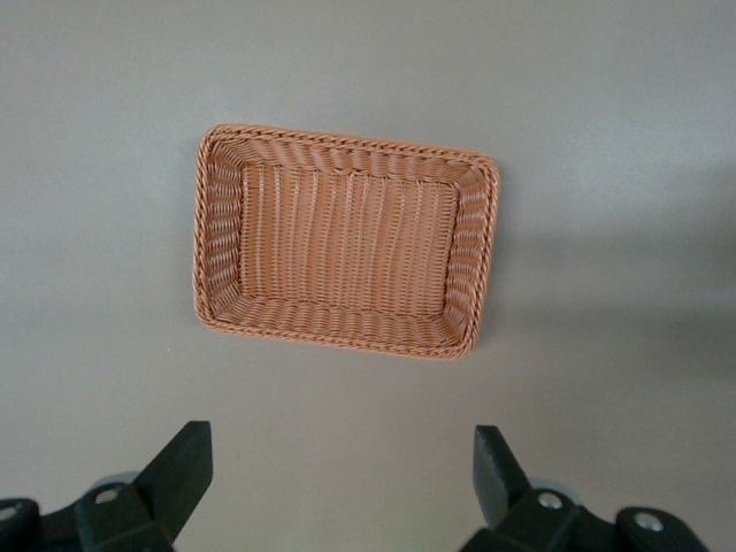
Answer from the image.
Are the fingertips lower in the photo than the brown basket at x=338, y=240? Yes.
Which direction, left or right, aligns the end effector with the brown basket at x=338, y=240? The brown basket at x=338, y=240? left.
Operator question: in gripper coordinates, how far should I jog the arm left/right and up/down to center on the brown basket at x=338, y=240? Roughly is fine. You'd move 3 centimeters left and 8 centimeters up.
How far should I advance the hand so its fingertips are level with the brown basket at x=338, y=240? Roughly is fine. 42 centimeters ahead.
